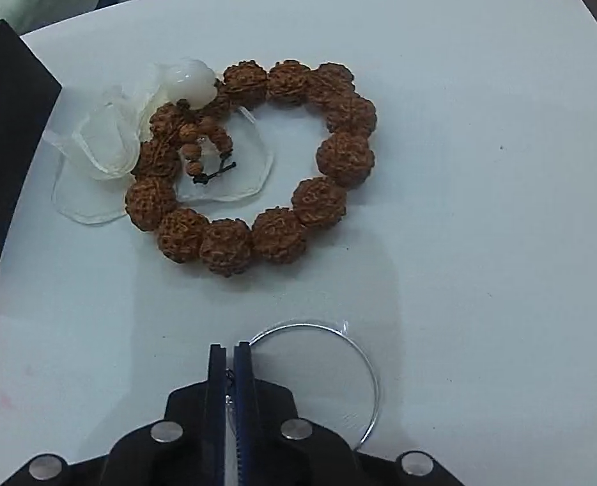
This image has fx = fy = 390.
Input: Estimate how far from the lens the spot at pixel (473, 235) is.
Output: roughly 0.131 meters
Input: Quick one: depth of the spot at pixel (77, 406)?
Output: roughly 0.123 meters
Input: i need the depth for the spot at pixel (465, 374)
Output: roughly 0.116 meters
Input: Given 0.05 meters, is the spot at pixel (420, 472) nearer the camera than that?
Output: no
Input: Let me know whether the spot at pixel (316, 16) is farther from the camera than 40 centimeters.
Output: no
